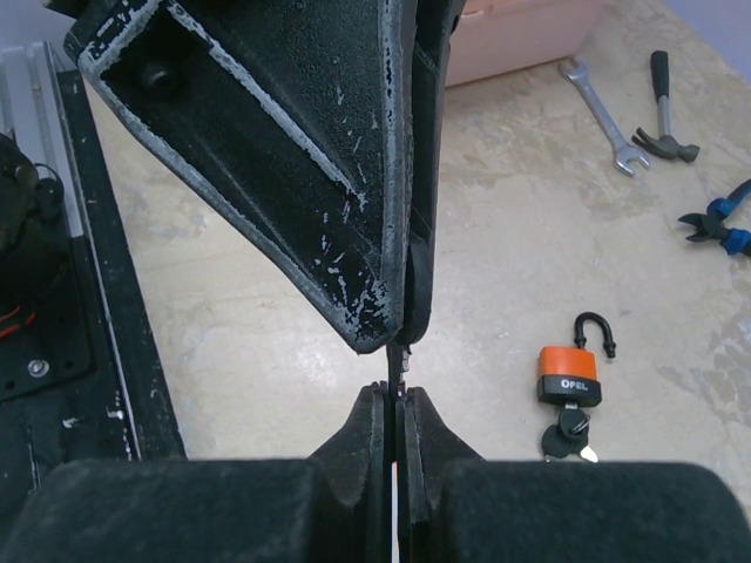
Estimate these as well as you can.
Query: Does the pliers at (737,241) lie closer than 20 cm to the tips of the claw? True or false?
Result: false
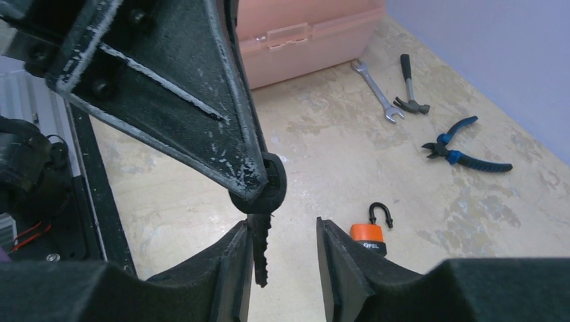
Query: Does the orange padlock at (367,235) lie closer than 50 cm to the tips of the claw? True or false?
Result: true
